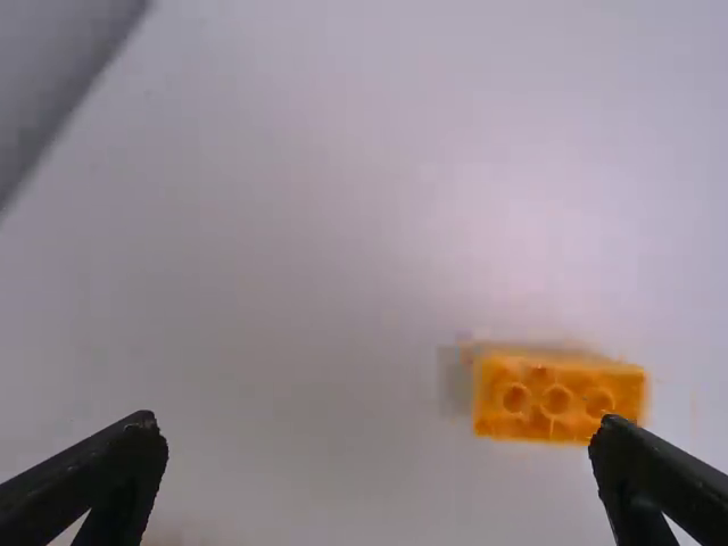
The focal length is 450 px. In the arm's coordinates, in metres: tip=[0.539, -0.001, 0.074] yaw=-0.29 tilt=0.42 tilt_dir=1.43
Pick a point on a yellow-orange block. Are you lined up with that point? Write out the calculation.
Yellow-orange block: at (535, 395)
Going straight down, the gripper lands at: (390, 349)
Offset right in the image ~ 0.056 m
Offset up in the image ~ -0.013 m
Image right, in the arm's axes = (cos(yaw), sin(yaw)) = (cos(-0.29), sin(-0.29)) = (0.958, -0.286)
Image up, in the arm's axes = (-sin(yaw), cos(yaw)) = (0.286, 0.958)
Move = offset right * image right + offset up * image up = 0.056 * (0.958, -0.286) + (-0.013) * (0.286, 0.958) = (0.050, -0.028) m
Target = tip + move = (0.539, -0.001) + (0.050, -0.028) = (0.589, -0.029) m
Length of the move = sqrt(0.050**2 + (-0.028)**2) = 0.057 m
Lined up (within 0.02 m)? 0.057 >= 0.02, so no
